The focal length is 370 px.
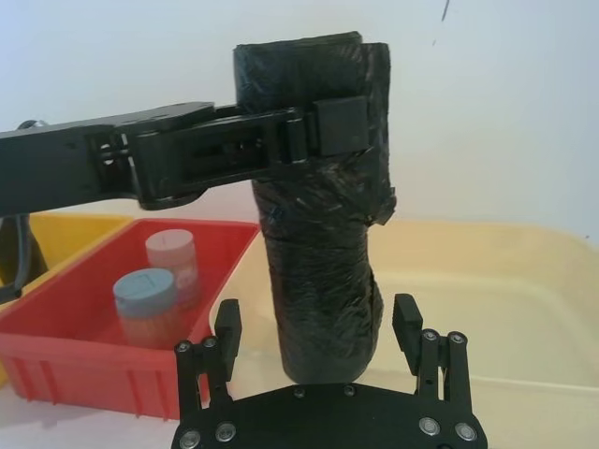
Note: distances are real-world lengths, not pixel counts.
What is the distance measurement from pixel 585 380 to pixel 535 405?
15.2 cm

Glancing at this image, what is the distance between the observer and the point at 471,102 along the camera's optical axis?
438 mm

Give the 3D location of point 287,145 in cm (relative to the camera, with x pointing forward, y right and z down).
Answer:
(12.7, -0.4, -2.7)

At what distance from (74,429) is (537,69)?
22.56 inches

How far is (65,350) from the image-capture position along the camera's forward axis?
0.867ft

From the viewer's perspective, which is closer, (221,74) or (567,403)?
(567,403)

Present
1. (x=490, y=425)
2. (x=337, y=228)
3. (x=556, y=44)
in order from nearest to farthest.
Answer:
1. (x=337, y=228)
2. (x=490, y=425)
3. (x=556, y=44)

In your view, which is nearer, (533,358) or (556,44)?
(533,358)

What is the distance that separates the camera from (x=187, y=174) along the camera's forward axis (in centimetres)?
12.0

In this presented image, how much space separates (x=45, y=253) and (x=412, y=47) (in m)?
0.570

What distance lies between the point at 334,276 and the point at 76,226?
0.480 m

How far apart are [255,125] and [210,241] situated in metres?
0.376

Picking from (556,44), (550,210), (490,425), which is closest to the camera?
(490,425)

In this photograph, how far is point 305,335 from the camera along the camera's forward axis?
0.173 meters

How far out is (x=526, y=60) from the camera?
16.25 inches

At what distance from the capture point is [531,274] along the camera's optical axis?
1.456ft

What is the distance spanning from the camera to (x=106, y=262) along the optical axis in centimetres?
42.4

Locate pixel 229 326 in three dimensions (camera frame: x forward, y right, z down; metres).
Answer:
(0.154, -0.029, 0.043)

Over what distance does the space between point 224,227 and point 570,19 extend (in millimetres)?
453

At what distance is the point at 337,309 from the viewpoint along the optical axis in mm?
166

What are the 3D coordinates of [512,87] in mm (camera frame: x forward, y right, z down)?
(426, 248, -159)

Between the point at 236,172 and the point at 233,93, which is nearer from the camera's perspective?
the point at 236,172

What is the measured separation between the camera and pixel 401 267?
472 mm
